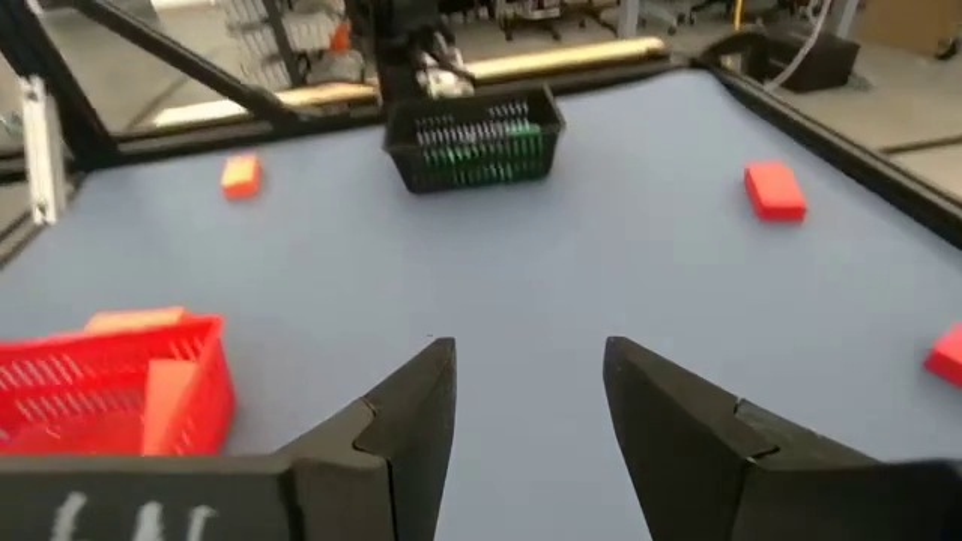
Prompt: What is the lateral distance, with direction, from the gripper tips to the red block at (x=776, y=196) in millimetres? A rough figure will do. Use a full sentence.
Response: Measured sideways from the fingers, the position of the red block at (x=776, y=196) is 201 mm to the right.

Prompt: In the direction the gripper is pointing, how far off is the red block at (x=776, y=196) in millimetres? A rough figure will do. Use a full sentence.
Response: The red block at (x=776, y=196) lies ahead of the gripper tips, along the gripper axis, by 250 mm.

